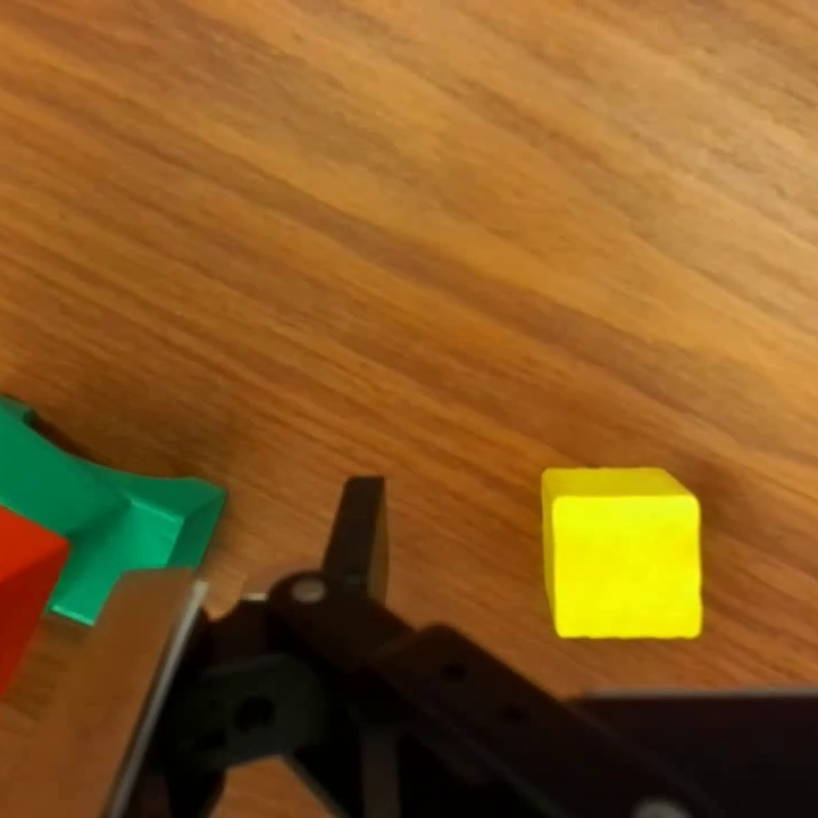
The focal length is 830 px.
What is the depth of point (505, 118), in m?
0.187
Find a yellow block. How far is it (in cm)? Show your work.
Pixel: (626, 565)
Edge pixels: (543, 553), (700, 553)
Size in pixels = 700 - 543 = 157 px
Actual size ~ 3.1 cm
Distance = focal length * actual size / size in pixels = 830 * 3.1 / 157 = 16.4 cm
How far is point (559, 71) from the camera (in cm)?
18.5
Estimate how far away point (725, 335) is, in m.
0.191
